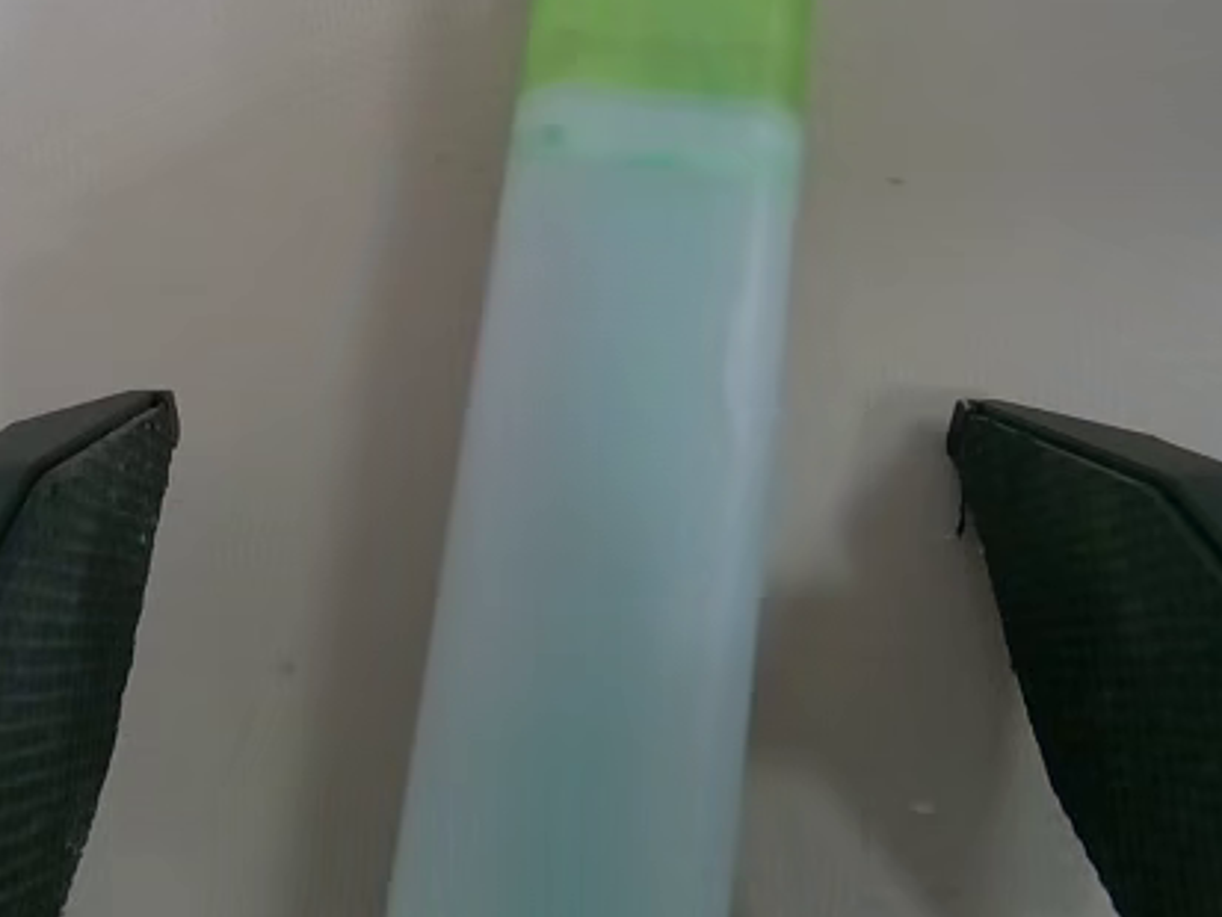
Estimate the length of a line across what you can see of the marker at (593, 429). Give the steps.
Physical span ≈ 2.3 cm
Opposite edges: (468, 417), (771, 447)
Span in pixels = √((771 - 468)² + (447 - 417)²) = 304 px
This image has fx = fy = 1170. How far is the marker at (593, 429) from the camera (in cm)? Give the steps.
Depth = focal length × physical span / span in pixels = 1170 × 2.3 / 304 = 8.9 cm
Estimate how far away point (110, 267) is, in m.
0.115
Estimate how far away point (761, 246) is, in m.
0.090
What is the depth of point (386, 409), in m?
0.106
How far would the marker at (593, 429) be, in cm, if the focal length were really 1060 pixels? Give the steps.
Depth = focal length × physical span / span in pixels = 1060 × 2.3 / 304 = 8.0 cm
